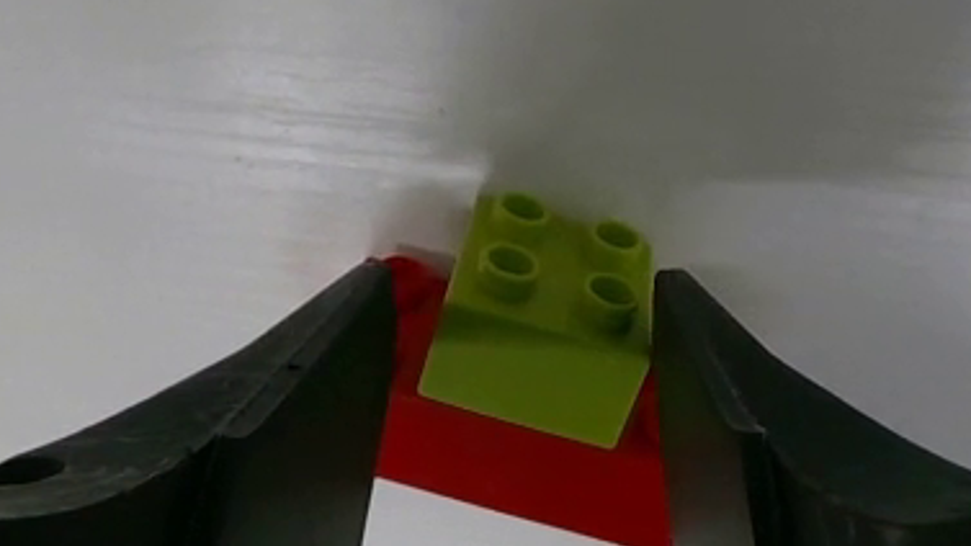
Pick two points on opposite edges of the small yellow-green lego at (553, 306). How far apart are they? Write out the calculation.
Real size ≈ 3.4 cm
Opposite edges: (519, 424), (579, 222)
Apparent size = sqrt((579 - 519)^2 + (424 - 222)^2) = 211 px
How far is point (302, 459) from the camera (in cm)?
10.1
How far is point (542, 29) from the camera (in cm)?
15.8
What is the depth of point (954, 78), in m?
0.156
